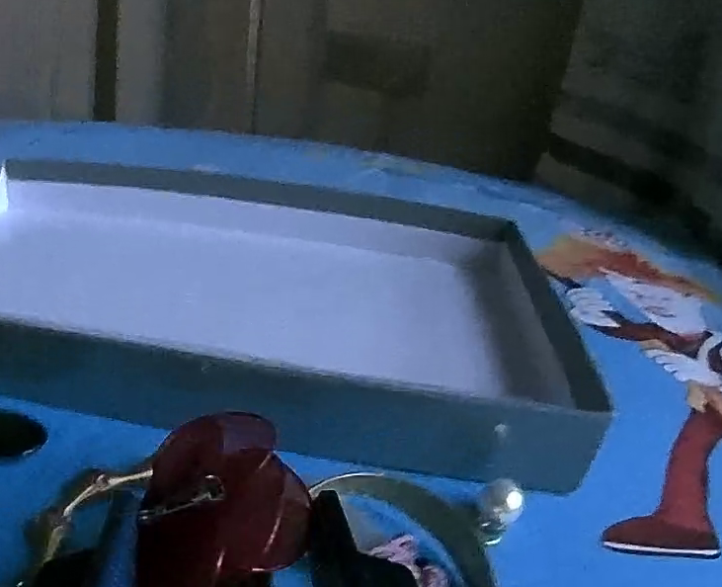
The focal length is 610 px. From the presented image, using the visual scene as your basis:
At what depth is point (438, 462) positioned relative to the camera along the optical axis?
0.180 metres

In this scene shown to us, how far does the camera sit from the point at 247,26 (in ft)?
3.104

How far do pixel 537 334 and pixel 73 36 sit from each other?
992 millimetres

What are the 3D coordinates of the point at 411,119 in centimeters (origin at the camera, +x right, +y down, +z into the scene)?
(9.3, -29.3, 100.5)

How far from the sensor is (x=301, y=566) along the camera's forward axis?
140 mm

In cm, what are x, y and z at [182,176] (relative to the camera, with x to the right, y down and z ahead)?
(-9.4, -6.5, 31.7)

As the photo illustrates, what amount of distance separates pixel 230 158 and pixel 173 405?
1.123 ft

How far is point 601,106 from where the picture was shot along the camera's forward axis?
699 millimetres

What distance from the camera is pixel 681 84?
0.643m

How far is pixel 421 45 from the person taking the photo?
955 mm

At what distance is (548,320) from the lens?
0.247 meters

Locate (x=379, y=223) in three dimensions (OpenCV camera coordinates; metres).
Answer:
(0.011, -0.037, 0.325)

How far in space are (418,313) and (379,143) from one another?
0.793 meters

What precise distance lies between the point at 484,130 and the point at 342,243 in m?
0.757

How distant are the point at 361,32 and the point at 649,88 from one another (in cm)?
48.7

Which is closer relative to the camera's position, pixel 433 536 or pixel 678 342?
pixel 433 536

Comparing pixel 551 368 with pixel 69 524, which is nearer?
pixel 69 524

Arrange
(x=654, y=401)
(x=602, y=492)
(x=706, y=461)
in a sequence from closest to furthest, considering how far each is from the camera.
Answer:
(x=602, y=492) → (x=706, y=461) → (x=654, y=401)

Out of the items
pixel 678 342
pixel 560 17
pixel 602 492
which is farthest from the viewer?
pixel 560 17

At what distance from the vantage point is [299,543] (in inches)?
3.93

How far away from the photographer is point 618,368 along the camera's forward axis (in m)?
0.274

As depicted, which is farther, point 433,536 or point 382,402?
point 382,402

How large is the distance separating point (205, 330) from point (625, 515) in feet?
0.557
